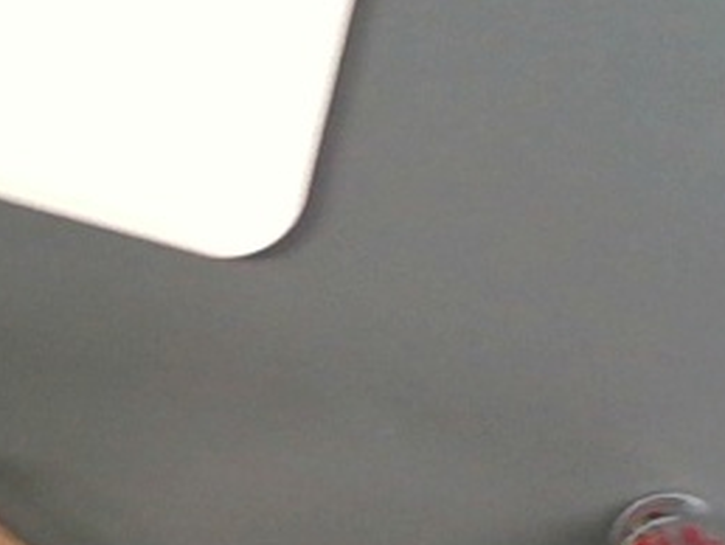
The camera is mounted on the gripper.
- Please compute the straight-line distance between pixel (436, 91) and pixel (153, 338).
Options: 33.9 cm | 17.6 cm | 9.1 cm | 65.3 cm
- 17.6 cm
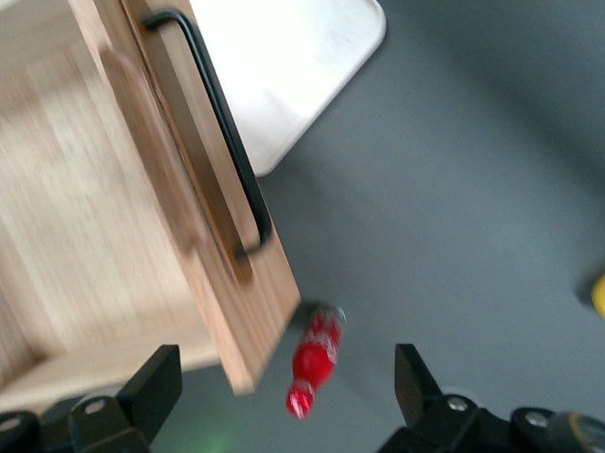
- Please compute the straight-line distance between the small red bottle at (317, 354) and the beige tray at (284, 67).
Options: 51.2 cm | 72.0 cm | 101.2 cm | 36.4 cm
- 36.4 cm
